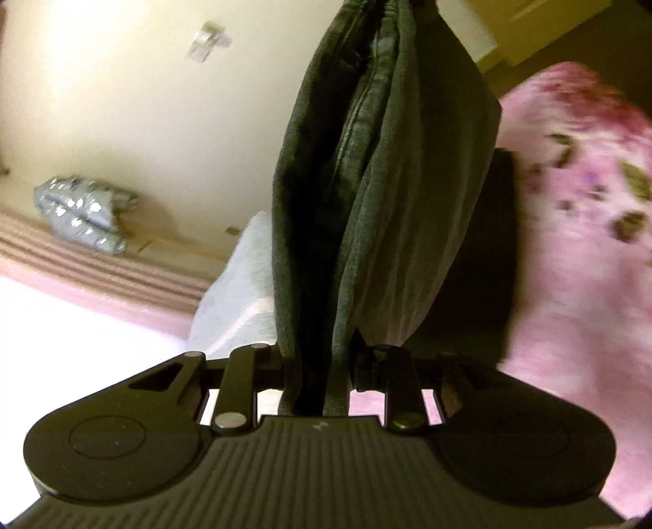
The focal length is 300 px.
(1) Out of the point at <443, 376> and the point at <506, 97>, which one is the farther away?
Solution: The point at <506, 97>
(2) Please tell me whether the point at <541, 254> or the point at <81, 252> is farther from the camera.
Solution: The point at <81, 252>
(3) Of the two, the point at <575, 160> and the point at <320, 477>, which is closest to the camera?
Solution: The point at <320, 477>
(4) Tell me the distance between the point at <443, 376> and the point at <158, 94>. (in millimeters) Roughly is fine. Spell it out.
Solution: One thousand five hundred fifty-eight millimetres
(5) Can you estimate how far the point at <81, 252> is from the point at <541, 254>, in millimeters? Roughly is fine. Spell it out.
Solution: Two thousand ninety-eight millimetres
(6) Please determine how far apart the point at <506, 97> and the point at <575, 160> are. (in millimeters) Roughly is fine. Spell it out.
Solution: One hundred eighty-four millimetres
